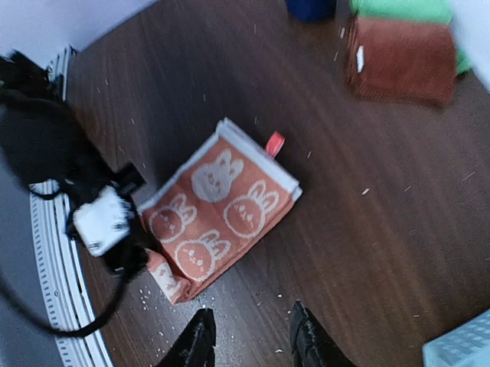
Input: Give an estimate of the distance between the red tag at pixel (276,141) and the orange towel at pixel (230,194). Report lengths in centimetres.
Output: They're about 8.1 centimetres apart.
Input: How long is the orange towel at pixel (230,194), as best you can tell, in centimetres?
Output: About 19.0 centimetres.
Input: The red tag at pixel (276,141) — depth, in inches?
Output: The camera is 11.8 inches from the red tag at pixel (276,141).
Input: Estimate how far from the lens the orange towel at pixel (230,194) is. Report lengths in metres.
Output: It's about 0.296 metres away.
